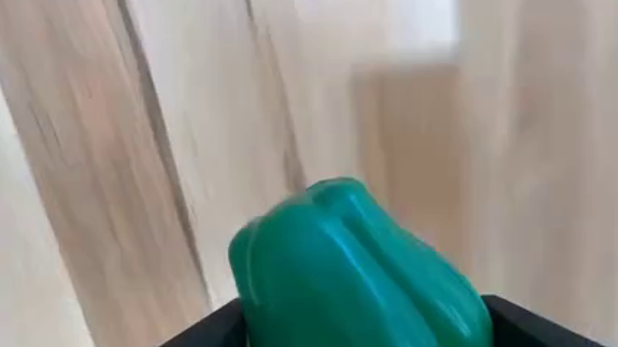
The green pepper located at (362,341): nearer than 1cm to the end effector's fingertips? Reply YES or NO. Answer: NO
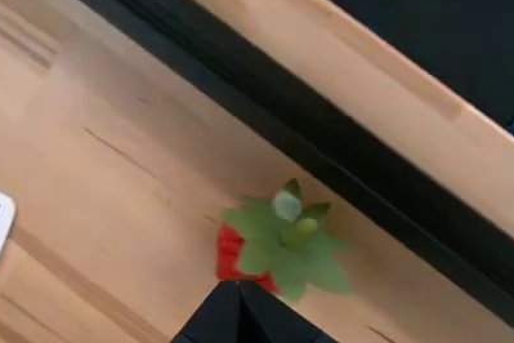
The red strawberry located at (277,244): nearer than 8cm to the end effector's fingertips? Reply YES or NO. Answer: YES
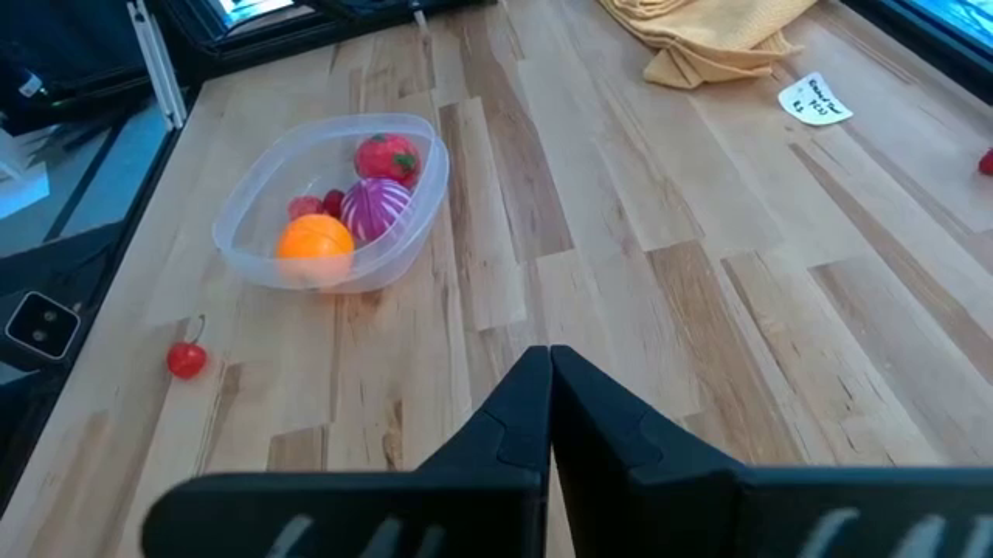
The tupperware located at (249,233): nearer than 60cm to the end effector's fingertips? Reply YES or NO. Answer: YES
